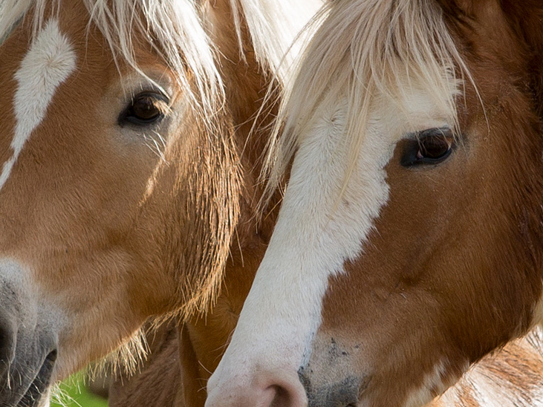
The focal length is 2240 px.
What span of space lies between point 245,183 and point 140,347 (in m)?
0.58

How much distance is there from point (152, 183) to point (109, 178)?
0.39 feet

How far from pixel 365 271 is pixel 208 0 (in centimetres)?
154

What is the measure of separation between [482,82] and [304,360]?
1.84ft

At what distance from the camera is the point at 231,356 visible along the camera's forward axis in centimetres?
327

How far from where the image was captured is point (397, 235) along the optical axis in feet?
11.1

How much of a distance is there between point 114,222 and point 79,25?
0.45 meters

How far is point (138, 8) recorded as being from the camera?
14.9ft

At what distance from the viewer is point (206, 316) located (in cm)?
474

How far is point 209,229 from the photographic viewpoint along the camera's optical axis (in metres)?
4.56

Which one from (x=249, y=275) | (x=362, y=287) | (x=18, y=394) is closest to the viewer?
(x=362, y=287)

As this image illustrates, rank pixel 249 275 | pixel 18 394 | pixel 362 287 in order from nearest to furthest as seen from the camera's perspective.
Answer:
1. pixel 362 287
2. pixel 18 394
3. pixel 249 275

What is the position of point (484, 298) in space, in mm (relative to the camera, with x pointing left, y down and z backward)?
(-330, 148, -3484)

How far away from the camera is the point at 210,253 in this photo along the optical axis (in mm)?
4577

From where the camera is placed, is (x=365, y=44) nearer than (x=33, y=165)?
Yes

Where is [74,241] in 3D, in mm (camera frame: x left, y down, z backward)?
(372, 72, -4226)

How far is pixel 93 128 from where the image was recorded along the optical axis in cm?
434

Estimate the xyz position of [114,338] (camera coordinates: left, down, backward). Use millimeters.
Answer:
(313, 270, -4471)

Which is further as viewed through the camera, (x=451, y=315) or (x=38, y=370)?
(x=38, y=370)

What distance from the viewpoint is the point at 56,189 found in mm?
4232

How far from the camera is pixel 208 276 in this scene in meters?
4.58

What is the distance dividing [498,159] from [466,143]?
0.06 m
